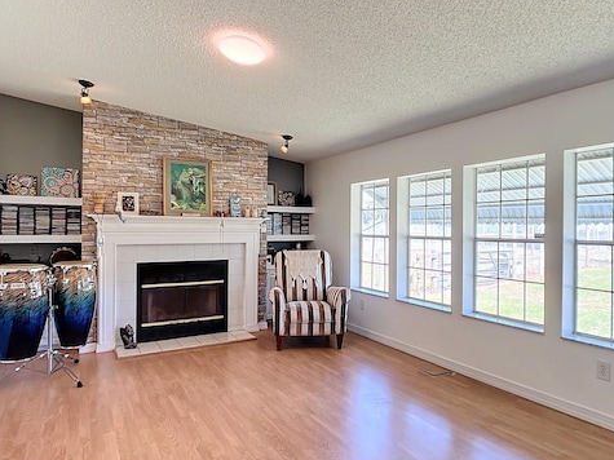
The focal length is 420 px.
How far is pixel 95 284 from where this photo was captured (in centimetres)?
416

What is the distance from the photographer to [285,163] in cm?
655

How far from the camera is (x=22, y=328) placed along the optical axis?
3.62 meters

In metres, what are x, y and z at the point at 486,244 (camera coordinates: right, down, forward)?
(1.67, 0.14, 3.79)

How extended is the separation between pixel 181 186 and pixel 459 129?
3.31 m

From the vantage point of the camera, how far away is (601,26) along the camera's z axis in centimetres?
218

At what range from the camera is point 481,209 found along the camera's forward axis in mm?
3856

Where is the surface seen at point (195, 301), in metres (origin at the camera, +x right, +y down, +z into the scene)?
(-1.38, 0.89, 5.34)

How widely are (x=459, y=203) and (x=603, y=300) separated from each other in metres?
1.42

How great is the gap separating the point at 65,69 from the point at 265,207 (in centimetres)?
275

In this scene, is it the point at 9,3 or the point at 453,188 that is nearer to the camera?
the point at 9,3

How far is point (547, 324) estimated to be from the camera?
3.14m

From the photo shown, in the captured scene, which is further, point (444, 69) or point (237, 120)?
point (237, 120)

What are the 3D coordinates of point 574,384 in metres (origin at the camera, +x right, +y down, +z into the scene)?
(1.94, 1.12, 2.95)

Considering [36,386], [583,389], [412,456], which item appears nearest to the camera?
[412,456]

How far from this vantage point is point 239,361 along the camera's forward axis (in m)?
4.32

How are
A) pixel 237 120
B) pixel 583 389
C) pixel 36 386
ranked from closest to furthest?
pixel 583 389
pixel 36 386
pixel 237 120

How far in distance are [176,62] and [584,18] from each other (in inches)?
113

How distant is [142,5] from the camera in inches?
105

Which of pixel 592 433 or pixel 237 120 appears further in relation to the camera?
pixel 237 120

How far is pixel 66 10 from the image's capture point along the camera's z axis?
286cm

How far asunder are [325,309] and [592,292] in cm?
260

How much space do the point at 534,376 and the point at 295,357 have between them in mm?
2253
